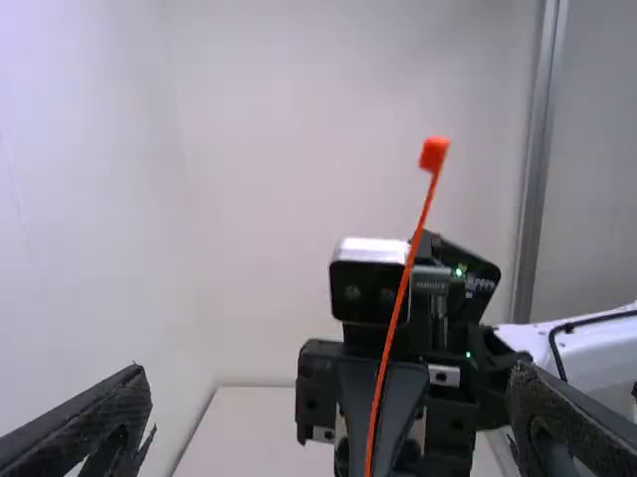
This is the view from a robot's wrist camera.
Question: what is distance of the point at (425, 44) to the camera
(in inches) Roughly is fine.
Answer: 32 in.

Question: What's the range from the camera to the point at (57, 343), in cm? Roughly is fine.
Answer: 53 cm.

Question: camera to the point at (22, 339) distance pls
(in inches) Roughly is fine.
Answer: 19 in.

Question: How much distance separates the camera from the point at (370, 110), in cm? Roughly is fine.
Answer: 86 cm.

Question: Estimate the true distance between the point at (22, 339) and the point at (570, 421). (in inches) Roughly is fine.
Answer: 23 in.

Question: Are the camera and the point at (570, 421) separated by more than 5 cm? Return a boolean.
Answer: True

